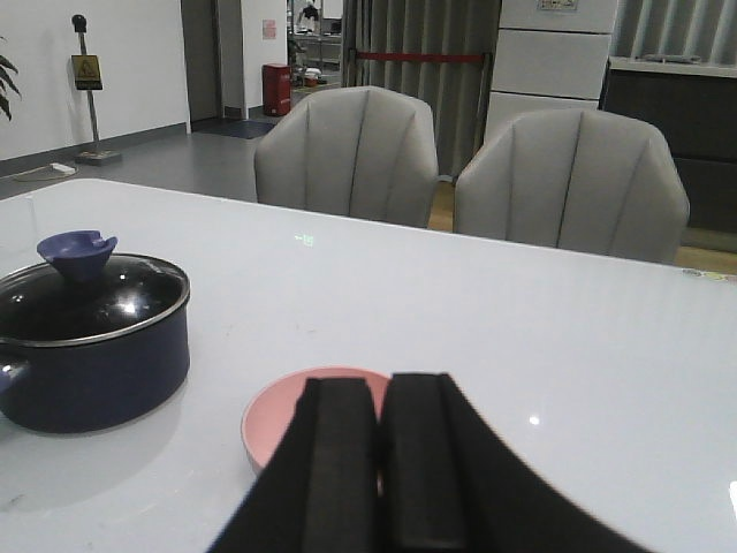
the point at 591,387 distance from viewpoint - 568mm
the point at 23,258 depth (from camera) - 794mm
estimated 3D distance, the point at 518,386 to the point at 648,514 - 165mm
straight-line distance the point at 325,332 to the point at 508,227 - 816mm
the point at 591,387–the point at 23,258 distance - 746mm
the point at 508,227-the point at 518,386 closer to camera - the point at 518,386
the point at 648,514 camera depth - 421mm
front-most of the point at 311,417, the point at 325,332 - the point at 311,417
